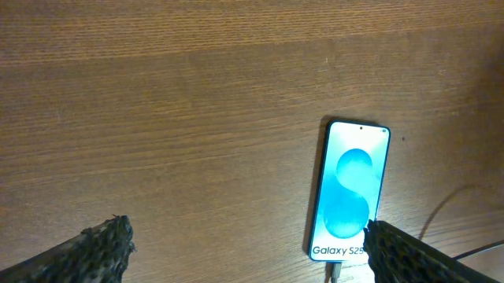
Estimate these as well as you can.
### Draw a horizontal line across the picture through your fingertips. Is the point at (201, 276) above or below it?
The point at (201, 276) appears below the fingertips in the picture.

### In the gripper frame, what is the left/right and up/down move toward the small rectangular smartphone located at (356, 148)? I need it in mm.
The gripper should go 114 mm to the right and 57 mm down.

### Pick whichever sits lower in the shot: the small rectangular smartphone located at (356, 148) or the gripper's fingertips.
The gripper's fingertips are lower in the shot.

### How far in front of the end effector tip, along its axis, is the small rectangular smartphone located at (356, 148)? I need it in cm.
17.7 cm in the pointing direction.

